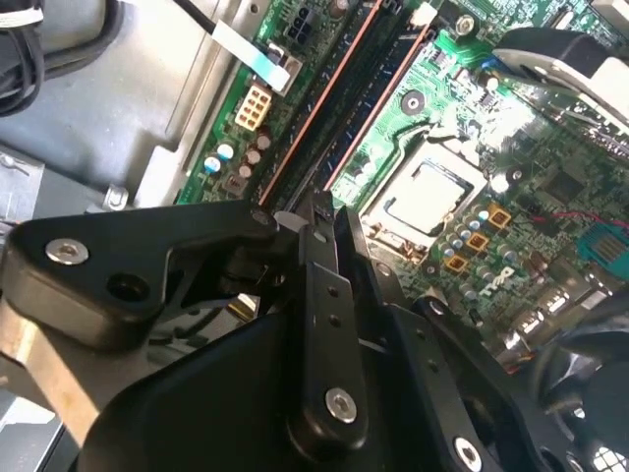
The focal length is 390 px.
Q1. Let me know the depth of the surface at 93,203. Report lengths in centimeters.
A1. Estimated at 21 centimeters.

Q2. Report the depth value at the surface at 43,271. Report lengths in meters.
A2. It's 0.06 meters away.

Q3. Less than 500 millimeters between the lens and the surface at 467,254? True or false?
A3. true

